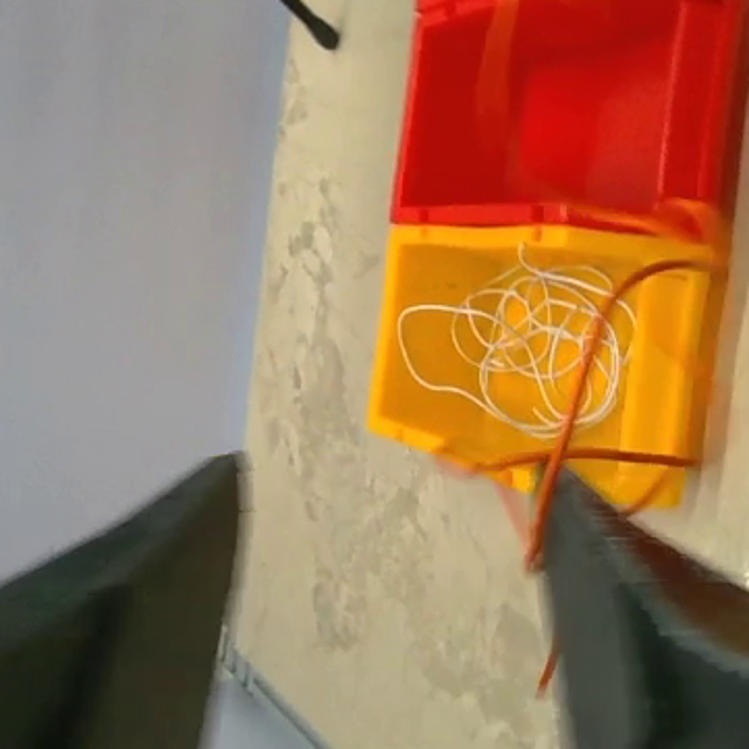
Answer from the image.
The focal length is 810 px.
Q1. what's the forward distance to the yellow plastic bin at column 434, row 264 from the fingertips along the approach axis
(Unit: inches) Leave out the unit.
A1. 10.4

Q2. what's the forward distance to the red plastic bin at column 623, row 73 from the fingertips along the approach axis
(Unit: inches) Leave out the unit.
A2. 12.4

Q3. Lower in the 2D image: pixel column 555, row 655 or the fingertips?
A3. pixel column 555, row 655

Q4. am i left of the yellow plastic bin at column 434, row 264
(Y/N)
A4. Y

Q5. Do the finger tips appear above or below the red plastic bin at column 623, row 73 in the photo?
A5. below

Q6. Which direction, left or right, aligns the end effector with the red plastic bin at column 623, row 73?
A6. right

